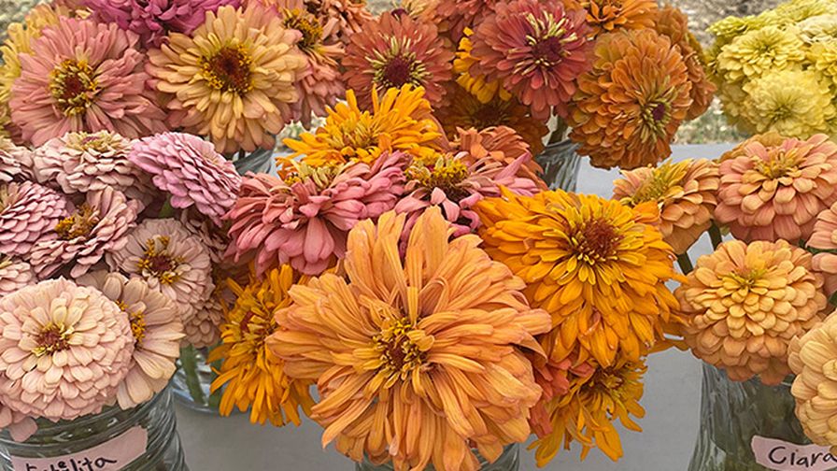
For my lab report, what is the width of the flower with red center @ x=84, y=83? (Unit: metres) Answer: 0.078 m
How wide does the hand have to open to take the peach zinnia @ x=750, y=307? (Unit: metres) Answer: 0.074 m
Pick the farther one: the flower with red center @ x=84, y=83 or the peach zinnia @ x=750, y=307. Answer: the flower with red center
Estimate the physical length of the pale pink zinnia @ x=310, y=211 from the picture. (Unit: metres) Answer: 0.094 m
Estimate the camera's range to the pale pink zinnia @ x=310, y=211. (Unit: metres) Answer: 0.645 m
